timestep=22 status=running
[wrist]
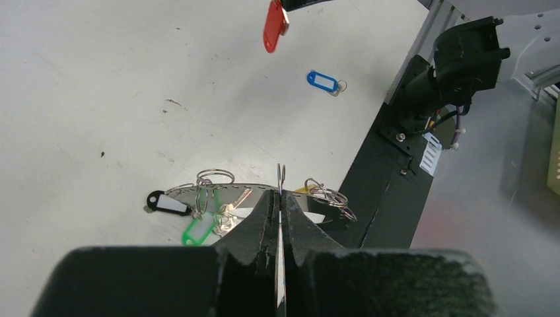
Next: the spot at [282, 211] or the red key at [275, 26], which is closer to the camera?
The spot at [282, 211] is in front.
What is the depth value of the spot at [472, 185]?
Close to 47 cm.
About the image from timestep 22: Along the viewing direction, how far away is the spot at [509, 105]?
I'd say 58 cm.
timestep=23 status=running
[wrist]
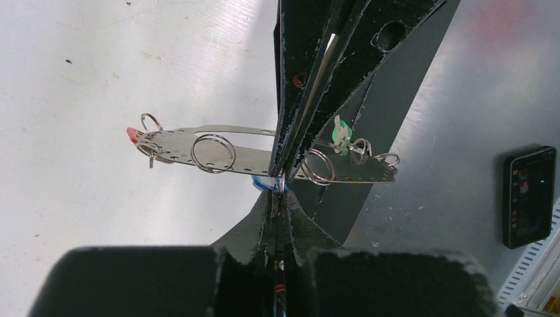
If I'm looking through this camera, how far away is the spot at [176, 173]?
The camera is 36 cm from the spot at [176, 173].
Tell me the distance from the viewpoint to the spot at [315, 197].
Depth: 40 cm.
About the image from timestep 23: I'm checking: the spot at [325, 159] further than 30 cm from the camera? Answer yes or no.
No
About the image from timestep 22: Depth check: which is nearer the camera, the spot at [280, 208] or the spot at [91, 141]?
The closer one is the spot at [280, 208].
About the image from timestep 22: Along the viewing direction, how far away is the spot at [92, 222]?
Roughly 28 cm.
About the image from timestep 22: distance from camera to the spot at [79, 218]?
Roughly 28 cm from the viewpoint.
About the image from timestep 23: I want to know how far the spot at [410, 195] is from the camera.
43 cm from the camera.
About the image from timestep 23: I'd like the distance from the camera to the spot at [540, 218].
Approximately 47 cm.
